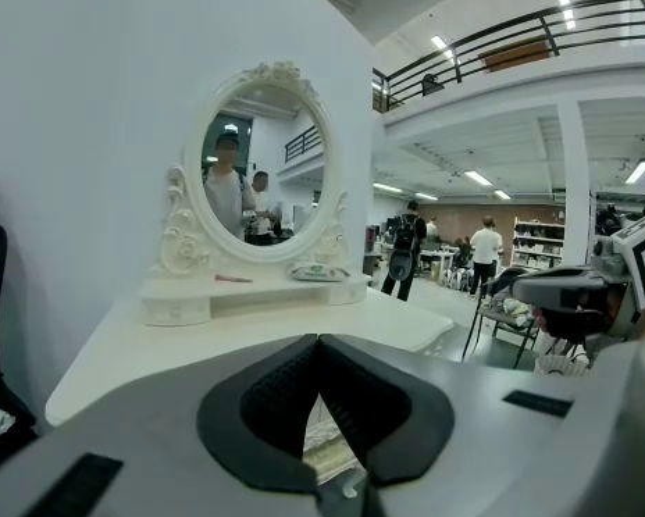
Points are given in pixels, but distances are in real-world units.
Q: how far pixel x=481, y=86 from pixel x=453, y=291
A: 381.6 centimetres
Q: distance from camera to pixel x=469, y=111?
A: 174.4 centimetres
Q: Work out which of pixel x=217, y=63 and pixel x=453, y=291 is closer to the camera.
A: pixel x=217, y=63
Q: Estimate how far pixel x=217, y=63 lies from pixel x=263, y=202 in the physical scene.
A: 48.0 centimetres
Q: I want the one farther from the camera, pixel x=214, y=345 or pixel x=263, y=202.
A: pixel x=263, y=202
